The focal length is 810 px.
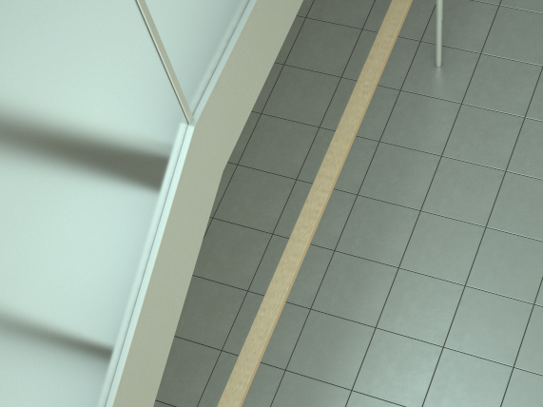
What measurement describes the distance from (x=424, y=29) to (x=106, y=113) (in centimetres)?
296

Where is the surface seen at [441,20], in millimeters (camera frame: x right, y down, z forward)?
(822, -845, 4177)

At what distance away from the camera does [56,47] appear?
5.71ft

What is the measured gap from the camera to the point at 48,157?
177cm

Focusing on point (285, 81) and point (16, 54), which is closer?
point (16, 54)

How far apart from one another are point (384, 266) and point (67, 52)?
2320 millimetres

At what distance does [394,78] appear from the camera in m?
4.42

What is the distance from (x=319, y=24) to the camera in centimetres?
471

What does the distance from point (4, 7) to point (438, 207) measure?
2.70 meters

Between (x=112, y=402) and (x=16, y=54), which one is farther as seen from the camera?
(x=112, y=402)

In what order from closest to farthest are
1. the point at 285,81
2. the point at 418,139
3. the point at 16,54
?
the point at 16,54 < the point at 418,139 < the point at 285,81

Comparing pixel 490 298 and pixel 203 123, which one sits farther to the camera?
pixel 490 298

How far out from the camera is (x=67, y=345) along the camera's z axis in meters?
1.94

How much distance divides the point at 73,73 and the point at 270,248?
2.27 m

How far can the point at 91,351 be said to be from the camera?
2038 mm

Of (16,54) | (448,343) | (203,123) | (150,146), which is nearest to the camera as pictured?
(16,54)

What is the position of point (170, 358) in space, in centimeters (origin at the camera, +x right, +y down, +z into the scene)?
(-47, 71, 376)

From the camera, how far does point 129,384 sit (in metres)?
2.21

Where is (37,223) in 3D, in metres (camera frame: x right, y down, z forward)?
(-0.48, 0.05, 1.76)

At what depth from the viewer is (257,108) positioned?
14.7ft

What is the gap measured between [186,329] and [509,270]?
1525 mm

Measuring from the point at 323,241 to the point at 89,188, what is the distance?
216 cm

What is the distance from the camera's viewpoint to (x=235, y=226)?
13.4 feet
